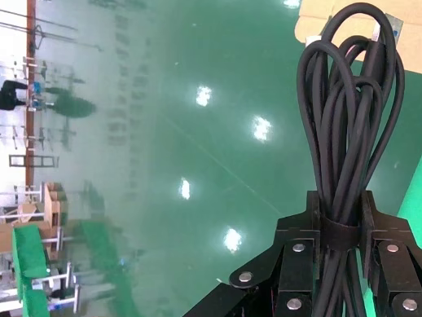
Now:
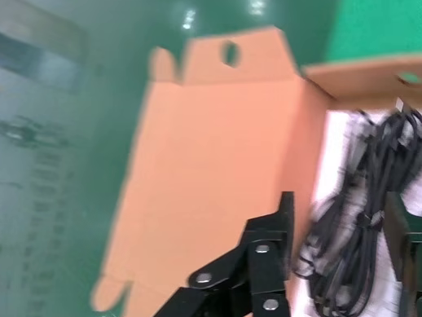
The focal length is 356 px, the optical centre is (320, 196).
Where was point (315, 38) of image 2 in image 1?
out of view
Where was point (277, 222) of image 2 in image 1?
on the gripper
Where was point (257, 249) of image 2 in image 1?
on the gripper
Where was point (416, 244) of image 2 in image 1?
on the gripper
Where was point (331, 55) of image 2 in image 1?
out of view
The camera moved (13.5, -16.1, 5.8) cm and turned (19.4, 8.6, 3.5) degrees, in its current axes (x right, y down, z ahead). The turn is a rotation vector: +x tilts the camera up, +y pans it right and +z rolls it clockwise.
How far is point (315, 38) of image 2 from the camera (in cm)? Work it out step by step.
Match in image 1: out of view, so can't triangulate
Depth by eye ≈ 35.7 cm
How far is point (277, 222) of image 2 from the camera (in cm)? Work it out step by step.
Match in image 1: it moves with the camera, so can't triangulate
Depth by eye ≈ 13.9 cm
